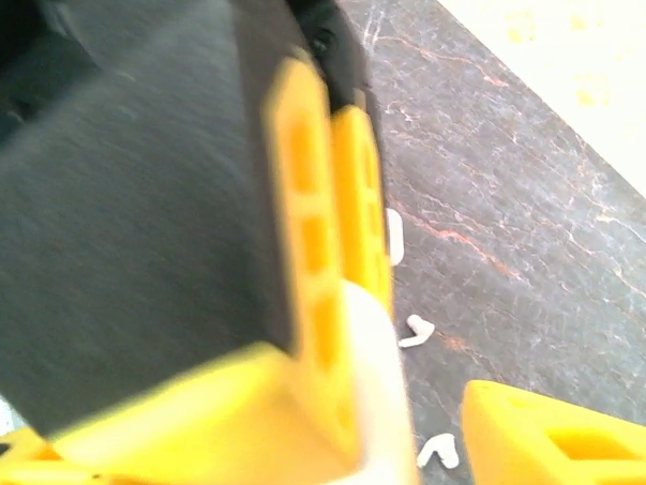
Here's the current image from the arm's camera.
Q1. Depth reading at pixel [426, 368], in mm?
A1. roughly 336 millimeters

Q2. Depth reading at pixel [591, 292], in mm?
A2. roughly 404 millimeters

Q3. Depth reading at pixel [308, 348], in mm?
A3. roughly 48 millimeters

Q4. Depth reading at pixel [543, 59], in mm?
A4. roughly 574 millimeters

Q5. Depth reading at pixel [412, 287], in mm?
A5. roughly 375 millimeters

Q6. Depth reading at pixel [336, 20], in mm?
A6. roughly 87 millimeters

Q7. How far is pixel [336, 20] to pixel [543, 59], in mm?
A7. roughly 613 millimeters

